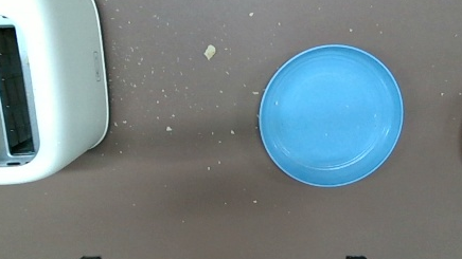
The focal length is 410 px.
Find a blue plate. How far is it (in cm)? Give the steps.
Position in the image: (331, 108)
Edges: (260, 116), (402, 116)
Size in pixels = 402 - 260 = 142 px
Physical size: about 19.8 cm
Distance from the camera = focal length * physical size / size in pixels = 410 * 19.8 / 142 = 57.2 cm
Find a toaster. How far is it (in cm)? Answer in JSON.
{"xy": [30, 20], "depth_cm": 39.2}
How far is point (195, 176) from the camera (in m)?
0.594
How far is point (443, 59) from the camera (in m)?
0.578
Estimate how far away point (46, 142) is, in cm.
41.1
